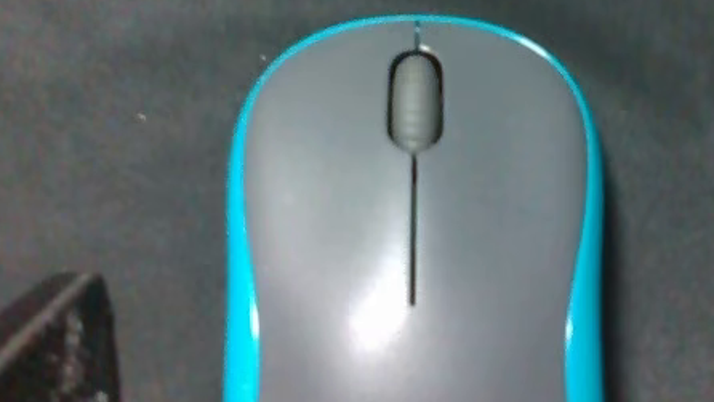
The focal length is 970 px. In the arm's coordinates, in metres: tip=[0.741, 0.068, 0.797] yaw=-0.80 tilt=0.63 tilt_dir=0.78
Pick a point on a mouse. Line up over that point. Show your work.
Mouse: at (417, 184)
Spot straight below the gripper: (470, 329)
Gap right in the picture ~ -0.007 m
Gap up in the picture ~ 0.019 m
Picture right, in the arm's axes = (cos(yaw), sin(yaw)) = (cos(-0.80), sin(-0.80)) = (0.697, -0.717)
Picture up, in the arm's axes = (-sin(yaw), cos(yaw)) = (0.717, 0.697)
Move = gap right * picture right + gap up * picture up = -0.007 * (0.697, -0.717) + 0.019 * (0.717, 0.697) = (0.009, 0.018) m
New position = tip + move = (0.741, 0.068) + (0.009, 0.018) = (0.750, 0.086) m
Distance to move = sqrt(0.009**2 + 0.018**2) = 0.02012 m
Lined up already (within 0.02 m)? 0.02012 >= 0.02, so no
